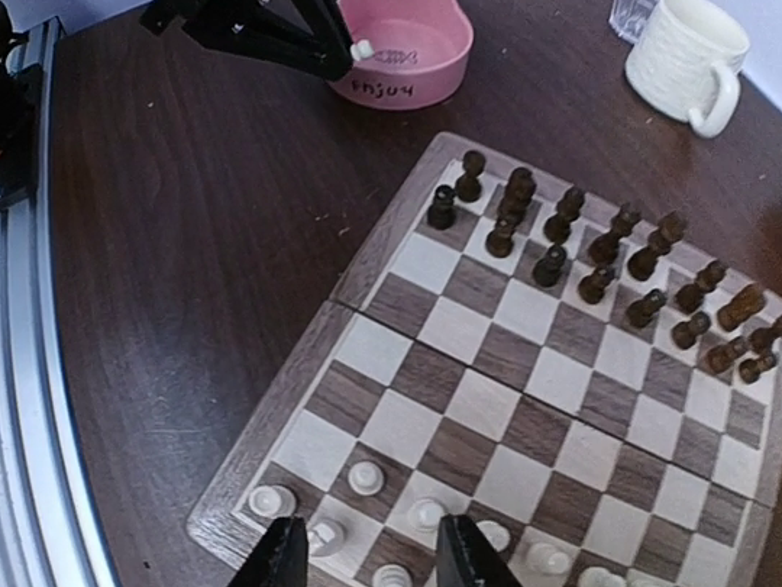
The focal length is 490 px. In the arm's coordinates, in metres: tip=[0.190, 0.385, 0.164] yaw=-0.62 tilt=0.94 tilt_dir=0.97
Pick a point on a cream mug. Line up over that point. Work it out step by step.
Cream mug: pixel (684, 64)
Spot straight below the gripper: (382, 539)
Error right in the picture ≈ 0.261 m
Error up in the picture ≈ 0.311 m
Picture right, in the arm's axes = (cos(yaw), sin(yaw)) = (cos(-0.62), sin(-0.62)) = (0.814, -0.581)
Picture up, in the arm's axes = (-sin(yaw), cos(yaw)) = (0.581, 0.814)
Move = error right · picture right + error up · picture up = 0.261 · (0.814, -0.581) + 0.311 · (0.581, 0.814) = (0.393, 0.102) m
Target = tip + move = (0.190, 0.385) + (0.393, 0.102) = (0.583, 0.487) m
Distance to move = √(0.393² + 0.102²) = 0.406 m
Already lined up (within 0.02 m)? 0.406 ≥ 0.02, so no
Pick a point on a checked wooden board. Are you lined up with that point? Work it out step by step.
Checked wooden board: pixel (510, 400)
Spot straight below the gripper: (382, 539)
Error right in the picture ≈ 0.065 m
Error up in the picture ≈ 0.065 m
Picture right, in the arm's axes = (cos(yaw), sin(yaw)) = (cos(-0.62), sin(-0.62)) = (0.814, -0.581)
Picture up, in the arm's axes = (-sin(yaw), cos(yaw)) = (0.581, 0.814)
Move = error right · picture right + error up · picture up = 0.065 · (0.814, -0.581) + 0.065 · (0.581, 0.814) = (0.091, 0.015) m
Target = tip + move = (0.190, 0.385) + (0.091, 0.015) = (0.281, 0.400) m
Distance to move = √(0.091² + 0.015²) = 0.092 m
Lined up (within 0.02 m)? 0.092 ≥ 0.02, so no
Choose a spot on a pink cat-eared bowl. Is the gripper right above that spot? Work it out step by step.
Pink cat-eared bowl: pixel (417, 28)
Spot straight below the gripper: (382, 539)
Error right in the picture ≈ 0.043 m
Error up in the picture ≈ 0.396 m
Picture right, in the arm's axes = (cos(yaw), sin(yaw)) = (cos(-0.62), sin(-0.62)) = (0.814, -0.581)
Picture up, in the arm's axes = (-sin(yaw), cos(yaw)) = (0.581, 0.814)
Move = error right · picture right + error up · picture up = 0.043 · (0.814, -0.581) + 0.396 · (0.581, 0.814) = (0.265, 0.297) m
Target = tip + move = (0.190, 0.385) + (0.265, 0.297) = (0.455, 0.682) m
Distance to move = √(0.265² + 0.297²) = 0.398 m
Lined up (within 0.02 m)? 0.398 ≥ 0.02, so no
